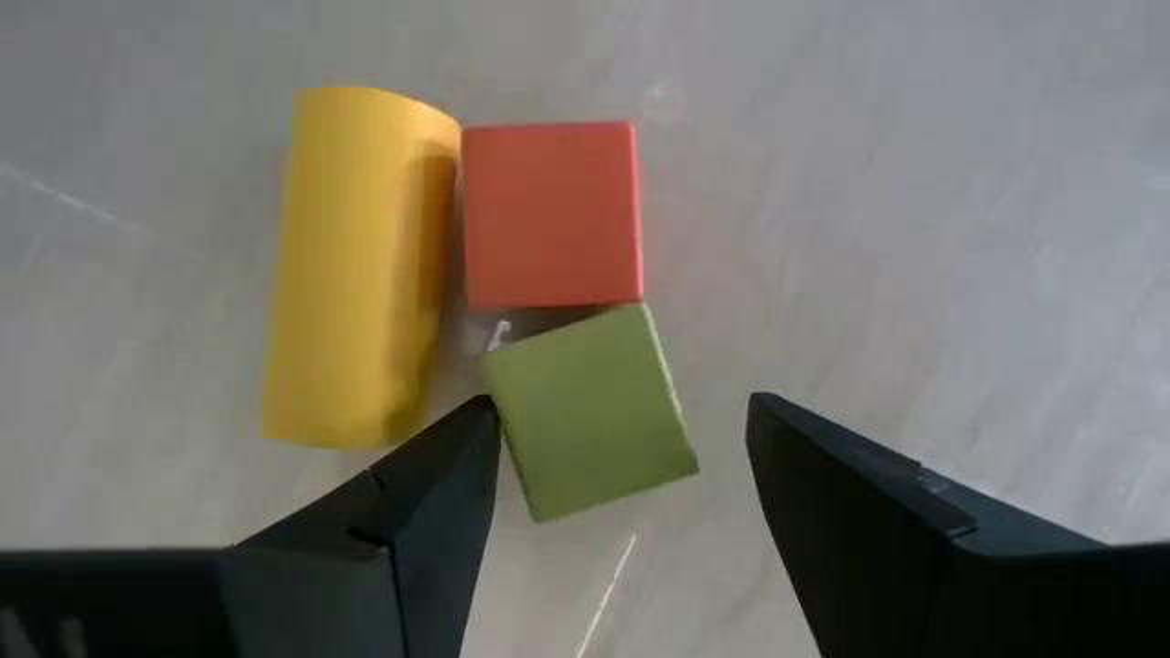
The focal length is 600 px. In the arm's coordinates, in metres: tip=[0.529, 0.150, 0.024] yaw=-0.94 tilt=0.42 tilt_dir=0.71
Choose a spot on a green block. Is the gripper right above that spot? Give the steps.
Green block: pixel (589, 410)
Where the gripper would land: (639, 424)
Offset right in the picture ≈ -0.008 m
Offset up in the picture ≈ 0.004 m
Picture right, in the arm's axes = (cos(yaw), sin(yaw)) = (cos(-0.94), sin(-0.94)) = (0.590, -0.808)
Picture up, in the arm's axes = (-sin(yaw), cos(yaw)) = (0.808, 0.590)
Move = offset right × picture right + offset up × picture up = -0.008 × (0.590, -0.808) + 0.004 × (0.808, 0.590) = (-0.001, 0.009) m
Goal = tip + move = (0.529, 0.150) + (-0.001, 0.009) = (0.528, 0.159) m
Distance to move = √((-0.001)² + 0.009²) = 0.009 m
Lined up (within 0.02 m)? 0.009 < 0.02, so yes
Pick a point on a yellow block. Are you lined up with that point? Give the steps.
Yellow block: pixel (357, 267)
Where the gripper would land: (639, 424)
Offset right in the picture ≈ -0.046 m
Offset up in the picture ≈ 0.026 m
Picture right, in the arm's axes = (cos(yaw), sin(yaw)) = (cos(-0.94), sin(-0.94)) = (0.590, -0.808)
Picture up, in the arm's axes = (-sin(yaw), cos(yaw)) = (0.808, 0.590)
Move = offset right × picture right + offset up × picture up = -0.046 × (0.590, -0.808) + 0.026 × (0.808, 0.590) = (-0.006, 0.053) m
Goal = tip + move = (0.529, 0.150) + (-0.006, 0.053) = (0.523, 0.203) m
Distance to move = √((-0.006)² + 0.053²) = 0.053 m
Lined up (within 0.02 m)? 0.053 ≥ 0.02, so no
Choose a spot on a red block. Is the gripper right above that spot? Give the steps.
Red block: pixel (549, 211)
Where the gripper would land: (639, 424)
Offset right in the picture ≈ -0.014 m
Offset up in the picture ≈ 0.035 m
Picture right, in the arm's axes = (cos(yaw), sin(yaw)) = (cos(-0.94), sin(-0.94)) = (0.590, -0.808)
Picture up, in the arm's axes = (-sin(yaw), cos(yaw)) = (0.808, 0.590)
Move = offset right × picture right + offset up × picture up = -0.014 × (0.590, -0.808) + 0.035 × (0.808, 0.590) = (0.020, 0.032) m
Goal = tip + move = (0.529, 0.150) + (0.020, 0.032) = (0.549, 0.182) m
Distance to move = √(0.020² + 0.032²) = 0.038 m
Lined up (within 0.02 m)? 0.038 ≥ 0.02, so no
